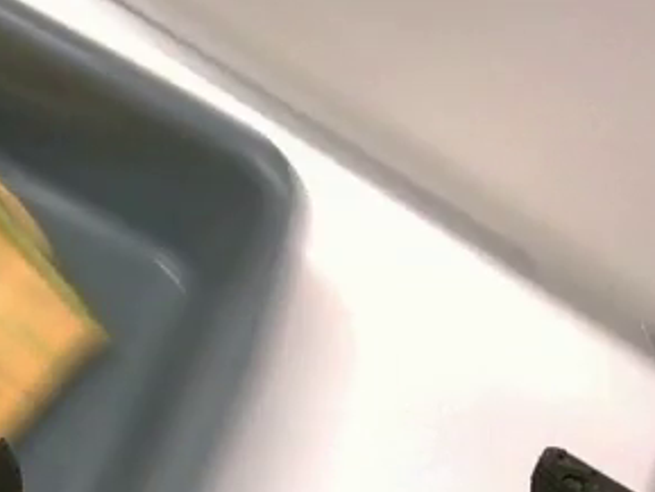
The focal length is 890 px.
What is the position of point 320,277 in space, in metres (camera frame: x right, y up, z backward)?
(-0.005, -0.025, -0.669)

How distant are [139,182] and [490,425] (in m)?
0.322

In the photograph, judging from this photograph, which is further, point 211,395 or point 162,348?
point 162,348

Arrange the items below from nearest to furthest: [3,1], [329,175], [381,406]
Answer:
[3,1], [381,406], [329,175]

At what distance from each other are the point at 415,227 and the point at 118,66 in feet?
0.988

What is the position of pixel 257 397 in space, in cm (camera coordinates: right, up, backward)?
(-5.0, -10.7, -61.9)

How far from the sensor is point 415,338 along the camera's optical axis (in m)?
0.681

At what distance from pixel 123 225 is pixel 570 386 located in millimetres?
375

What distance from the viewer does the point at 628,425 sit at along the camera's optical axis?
0.726 metres

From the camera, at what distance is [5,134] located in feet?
1.894

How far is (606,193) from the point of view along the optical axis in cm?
65.5

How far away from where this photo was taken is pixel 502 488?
0.663 meters

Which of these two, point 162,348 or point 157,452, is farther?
point 162,348

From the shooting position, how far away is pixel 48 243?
1.949 feet

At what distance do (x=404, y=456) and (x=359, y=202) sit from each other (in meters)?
0.200

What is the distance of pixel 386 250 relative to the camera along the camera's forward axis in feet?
2.294

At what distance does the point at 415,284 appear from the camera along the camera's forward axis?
698mm

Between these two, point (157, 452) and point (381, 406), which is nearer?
point (157, 452)

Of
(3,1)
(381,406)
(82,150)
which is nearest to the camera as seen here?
(3,1)

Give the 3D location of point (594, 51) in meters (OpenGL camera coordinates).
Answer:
(0.159, 0.114, -0.547)

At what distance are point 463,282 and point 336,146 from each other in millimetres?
147

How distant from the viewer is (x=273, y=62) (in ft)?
2.237

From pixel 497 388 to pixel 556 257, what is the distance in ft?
0.405
